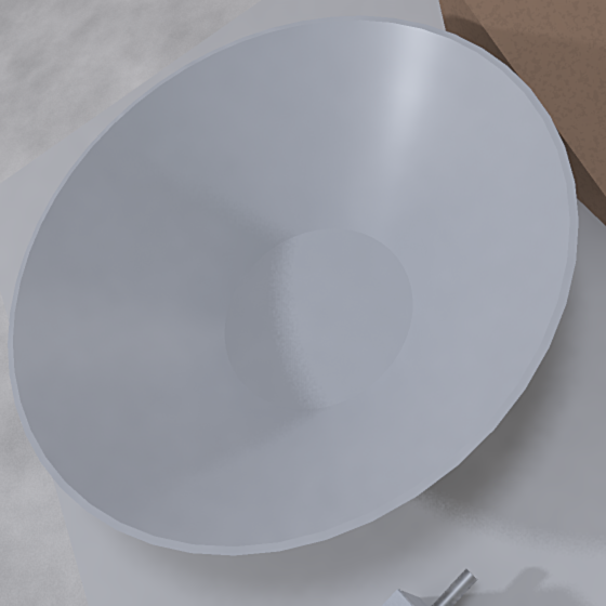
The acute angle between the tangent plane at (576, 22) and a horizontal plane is 27 deg.
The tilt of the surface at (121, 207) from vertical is 44 deg.
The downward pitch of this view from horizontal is 56 deg.
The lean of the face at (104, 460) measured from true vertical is 43 deg.
